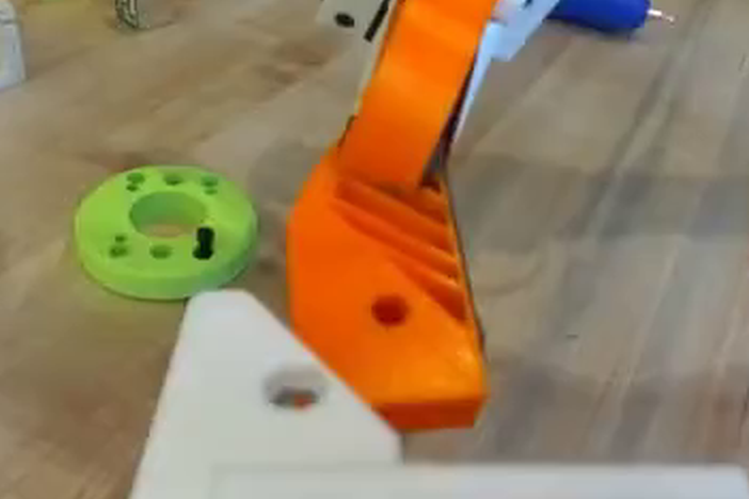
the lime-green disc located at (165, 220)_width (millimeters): 86
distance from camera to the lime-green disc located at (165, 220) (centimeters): 41
